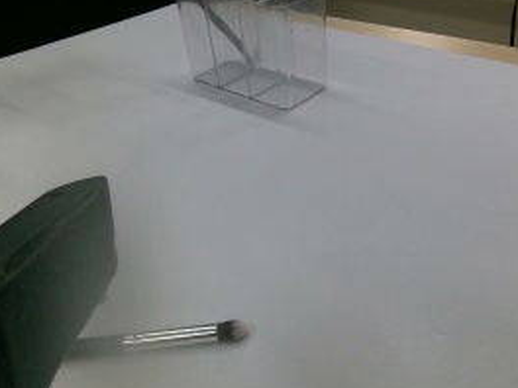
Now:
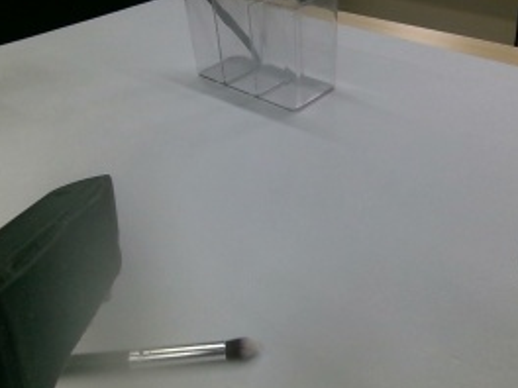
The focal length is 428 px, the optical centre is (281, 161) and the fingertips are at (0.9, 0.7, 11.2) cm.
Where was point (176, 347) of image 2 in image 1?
[170, 330]
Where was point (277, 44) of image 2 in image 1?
[268, 46]
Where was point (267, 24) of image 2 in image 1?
[259, 27]
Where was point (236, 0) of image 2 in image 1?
[227, 5]
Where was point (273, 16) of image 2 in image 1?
[264, 20]
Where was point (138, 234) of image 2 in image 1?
[133, 229]
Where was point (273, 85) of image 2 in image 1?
[266, 87]
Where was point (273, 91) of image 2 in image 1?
[266, 92]
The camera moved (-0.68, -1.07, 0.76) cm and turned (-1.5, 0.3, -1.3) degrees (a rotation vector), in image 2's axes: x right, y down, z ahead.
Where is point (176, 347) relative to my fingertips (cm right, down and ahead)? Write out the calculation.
Same point in image 1: (170, 330)
Lens distortion: small
With the camera's turn undone = (170, 330) rotated by (1.5, -0.3, 1.3) degrees = (165, 315)
Disparity in y = 315 - 347 = -32 px
Pixels from centre = 315 - 161 = 154 px
Depth = (focal length * move down - pixels from centre * move ahead) / disparity = (428 * (-1.07) - 154 * 0.76) / (-32) = (-457.96 - 117.04) / (-32) = -575 / (-32) = 18.0 cm
Right of the camera = (x - centre x) * depth / focal length = (176 - 281) * 18.0 / 428 = -4.4 cm
Down from the camera = (y - centre y) * depth / focal length = (347 - 161) * 18.0 / 428 = 7.8 cm
From the fingertips = (right, down, depth) - fingertips = (-4.4, 7.8, 18.0) - (0.9, 0.7, 11.2) = (-5.3, 7.1, 6.8) cm
Between the fingers? no
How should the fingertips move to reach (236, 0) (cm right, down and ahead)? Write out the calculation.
Same point in image 1: (227, 5)
Lens distortion: small
With the camera's turn undone = (227, 5) rotated by (1.5, -0.3, 1.3) degrees = (228, -9)
Disparity in y = -9 - 0 = -9 px, too small to triangulate
Estimated depth ≈ 32.6 cm
Right of the camera = (x - centre x) * depth / focal length = (236 - 281) * 32.6 / 428 = -3.4 cm
Down from the camera = (y - centre y) * depth / focal length = (0 - 161) * 32.6 / 428 = -12.3 cm
From the fingertips = (right, down, depth) - fingertips = (-3.4, -12.3, 32.6) - (0.9, 0.7, 11.2) = (-4.3, -13.0, 21.4) cm
Between the fingers? no
